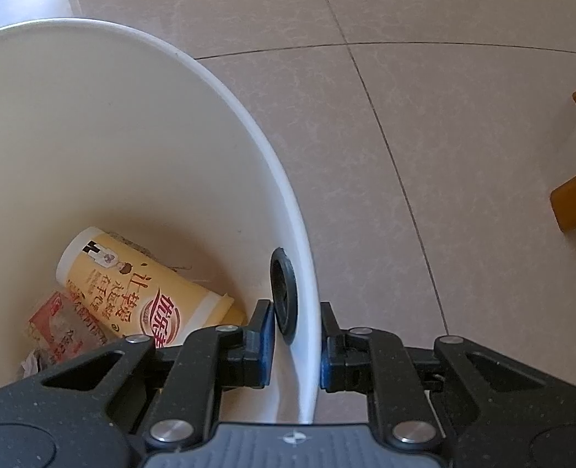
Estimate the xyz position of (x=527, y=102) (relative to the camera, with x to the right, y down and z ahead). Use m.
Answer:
(0.348, -0.191, 0.502)

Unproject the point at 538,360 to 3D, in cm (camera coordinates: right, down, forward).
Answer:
(28.1, 14.6, 38.5)

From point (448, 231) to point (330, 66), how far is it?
239 mm

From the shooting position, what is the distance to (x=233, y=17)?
0.475m

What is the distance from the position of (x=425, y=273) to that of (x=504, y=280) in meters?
0.102

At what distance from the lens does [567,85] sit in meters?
0.533

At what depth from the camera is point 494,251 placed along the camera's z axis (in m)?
0.419

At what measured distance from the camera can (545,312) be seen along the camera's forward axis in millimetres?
405

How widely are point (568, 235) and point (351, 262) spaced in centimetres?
30.8

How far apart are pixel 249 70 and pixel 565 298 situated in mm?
471

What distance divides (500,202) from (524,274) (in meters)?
0.091

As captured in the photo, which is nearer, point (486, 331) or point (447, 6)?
point (486, 331)

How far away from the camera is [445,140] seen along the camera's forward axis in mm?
454

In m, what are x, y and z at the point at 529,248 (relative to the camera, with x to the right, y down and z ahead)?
(0.287, 0.020, 0.427)

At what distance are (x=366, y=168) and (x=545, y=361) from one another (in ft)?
1.005

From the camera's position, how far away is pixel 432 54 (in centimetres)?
49.7

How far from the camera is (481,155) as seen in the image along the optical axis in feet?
1.498

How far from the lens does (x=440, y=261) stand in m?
0.406

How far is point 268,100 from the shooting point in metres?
0.438
